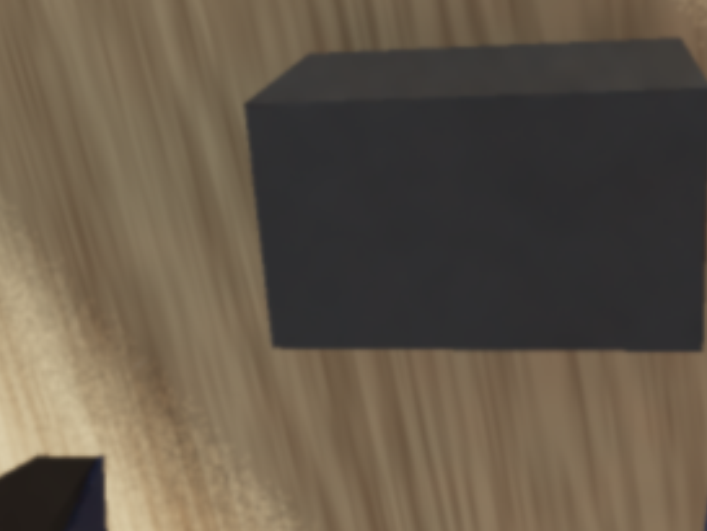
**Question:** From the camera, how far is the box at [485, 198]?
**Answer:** It's about 0.261 m away.

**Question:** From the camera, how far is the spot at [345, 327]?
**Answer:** It's about 0.281 m away.

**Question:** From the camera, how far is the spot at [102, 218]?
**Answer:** It's about 0.366 m away.

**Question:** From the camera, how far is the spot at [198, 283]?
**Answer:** It's about 0.368 m away.

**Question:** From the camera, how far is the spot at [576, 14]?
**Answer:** It's about 0.311 m away.

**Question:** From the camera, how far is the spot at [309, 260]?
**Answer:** It's about 0.276 m away.

